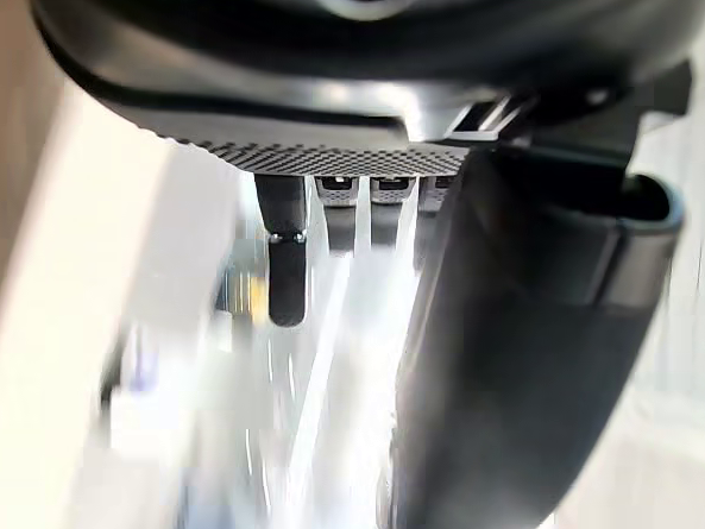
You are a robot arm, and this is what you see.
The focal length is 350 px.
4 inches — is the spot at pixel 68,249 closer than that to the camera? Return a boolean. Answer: False
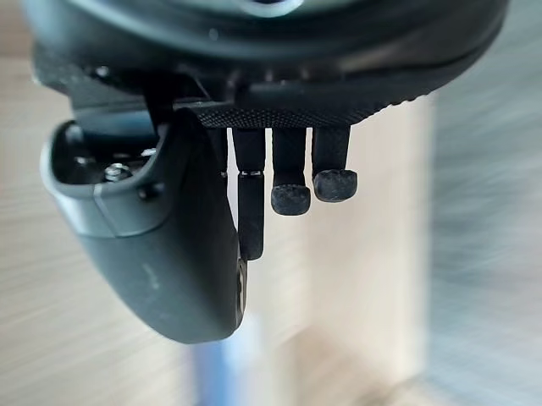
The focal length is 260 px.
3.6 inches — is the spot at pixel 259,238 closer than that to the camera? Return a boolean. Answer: False
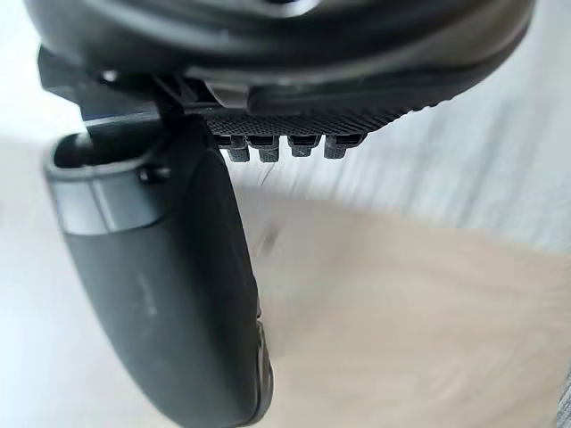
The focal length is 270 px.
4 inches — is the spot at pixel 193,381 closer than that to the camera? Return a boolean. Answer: True
